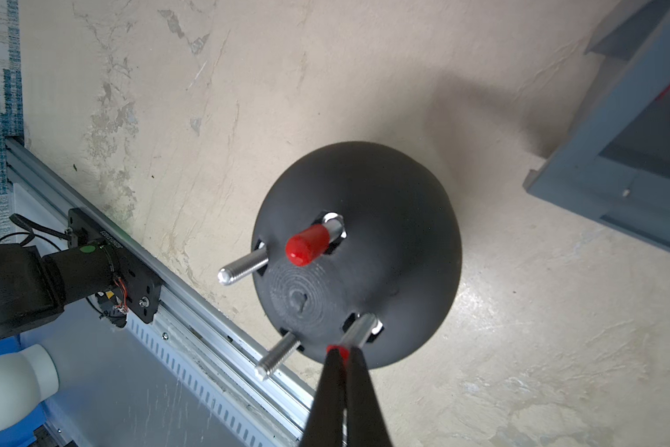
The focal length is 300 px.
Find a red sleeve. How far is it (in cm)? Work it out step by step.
Pixel: (307, 246)
Edge pixels: (287, 257), (329, 234)
Span in pixels = √((329 - 287)² + (257 - 234)²) = 48 px
Physical span ≈ 1.8 cm
Distance from the camera = focal length · physical span / span in pixels = 300 · 1.8 / 48 = 11.2 cm
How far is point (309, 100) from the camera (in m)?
0.243
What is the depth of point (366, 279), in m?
0.121
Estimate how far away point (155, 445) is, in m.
0.458
